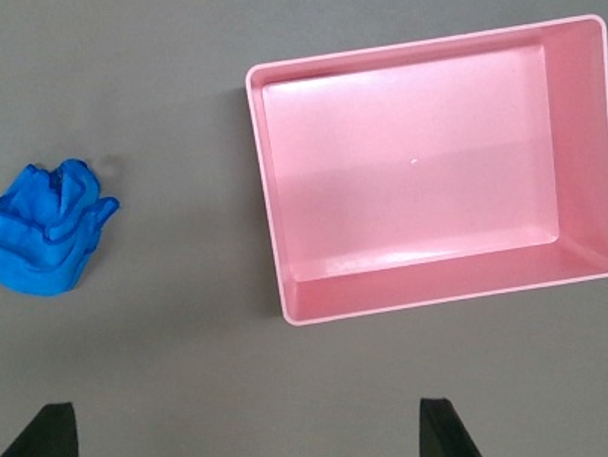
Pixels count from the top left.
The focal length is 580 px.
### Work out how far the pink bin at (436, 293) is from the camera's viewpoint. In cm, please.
I'd say 56.7 cm.

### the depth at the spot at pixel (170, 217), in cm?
62.5 cm.

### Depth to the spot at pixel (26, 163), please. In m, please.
Maybe 0.607 m.

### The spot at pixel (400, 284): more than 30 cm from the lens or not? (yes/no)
Yes.

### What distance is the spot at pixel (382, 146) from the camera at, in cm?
It's about 61.6 cm away.

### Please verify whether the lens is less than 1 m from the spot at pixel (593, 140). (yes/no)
Yes.

